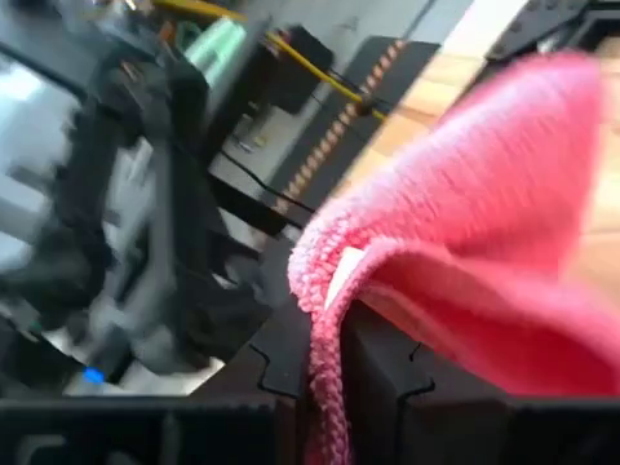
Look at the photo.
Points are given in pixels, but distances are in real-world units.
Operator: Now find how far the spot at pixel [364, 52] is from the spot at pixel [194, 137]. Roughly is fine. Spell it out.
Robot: Two hundred thirty-nine centimetres.
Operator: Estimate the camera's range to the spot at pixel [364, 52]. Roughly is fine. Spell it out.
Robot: Two hundred fifty-seven centimetres.
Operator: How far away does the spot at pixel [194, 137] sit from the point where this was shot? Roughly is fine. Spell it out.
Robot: Forty-four centimetres.
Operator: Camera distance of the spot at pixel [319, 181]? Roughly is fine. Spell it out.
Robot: Two hundred twelve centimetres.
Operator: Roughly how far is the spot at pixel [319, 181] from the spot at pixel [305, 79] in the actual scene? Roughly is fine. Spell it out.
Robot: Ninety-three centimetres.
